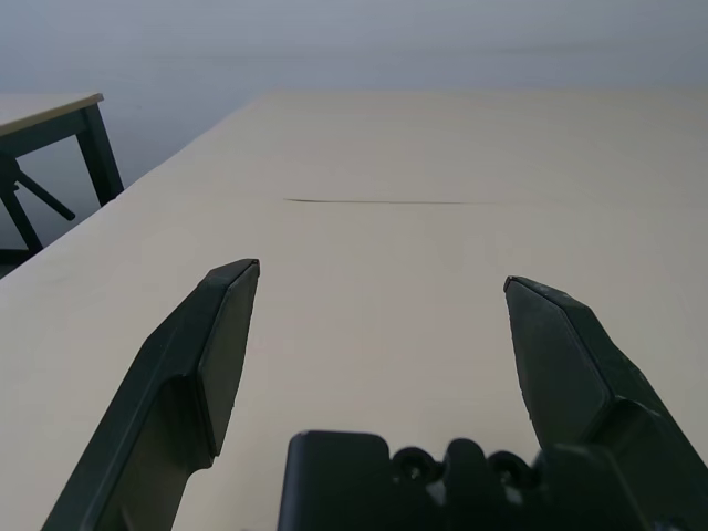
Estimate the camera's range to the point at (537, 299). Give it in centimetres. 10.5 cm
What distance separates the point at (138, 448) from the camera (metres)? 0.065 m
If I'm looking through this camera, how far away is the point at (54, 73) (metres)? 1.131 m
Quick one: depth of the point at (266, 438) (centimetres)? 18.6 cm
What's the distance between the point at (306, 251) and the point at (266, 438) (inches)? 6.3 in
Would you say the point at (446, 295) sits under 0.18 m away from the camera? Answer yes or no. no
